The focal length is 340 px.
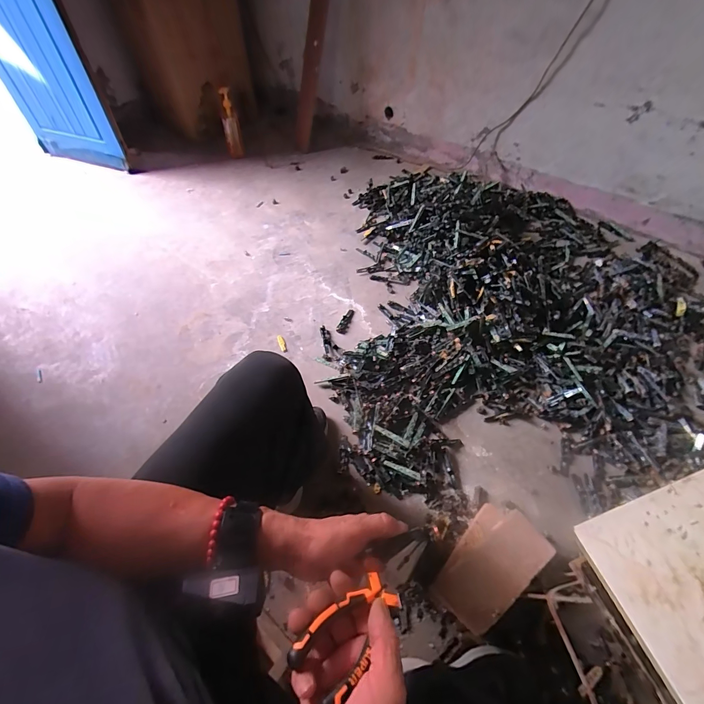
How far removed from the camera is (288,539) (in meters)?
0.329

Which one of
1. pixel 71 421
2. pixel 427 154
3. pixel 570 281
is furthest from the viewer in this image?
pixel 427 154

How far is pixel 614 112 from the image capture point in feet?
3.378

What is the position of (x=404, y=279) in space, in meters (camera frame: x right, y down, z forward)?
(0.179, -0.244, 1.150)

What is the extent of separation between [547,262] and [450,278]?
407mm

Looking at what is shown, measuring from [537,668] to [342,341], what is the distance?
82.0cm

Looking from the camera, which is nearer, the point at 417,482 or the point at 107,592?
the point at 107,592

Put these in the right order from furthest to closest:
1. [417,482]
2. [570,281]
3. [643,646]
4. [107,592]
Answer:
[570,281], [417,482], [643,646], [107,592]

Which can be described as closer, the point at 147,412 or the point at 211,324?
the point at 147,412

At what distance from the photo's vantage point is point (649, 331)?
1020 mm

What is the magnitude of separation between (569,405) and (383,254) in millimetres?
735

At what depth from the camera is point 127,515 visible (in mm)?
311

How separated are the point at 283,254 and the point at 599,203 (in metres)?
1.162

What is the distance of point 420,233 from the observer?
114.5 cm

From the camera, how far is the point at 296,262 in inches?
47.43

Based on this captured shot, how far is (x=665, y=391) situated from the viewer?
898 mm

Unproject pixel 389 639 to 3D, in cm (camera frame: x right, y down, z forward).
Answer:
(2.8, 21.4, 25.2)

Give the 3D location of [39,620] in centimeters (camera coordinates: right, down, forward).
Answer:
(-21.2, 18.3, 23.1)

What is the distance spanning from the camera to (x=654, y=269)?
44.67 inches

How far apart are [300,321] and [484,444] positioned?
2.059 feet

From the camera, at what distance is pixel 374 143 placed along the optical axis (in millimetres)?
1550

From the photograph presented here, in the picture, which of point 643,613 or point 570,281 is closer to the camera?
point 643,613

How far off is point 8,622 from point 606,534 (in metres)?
0.513
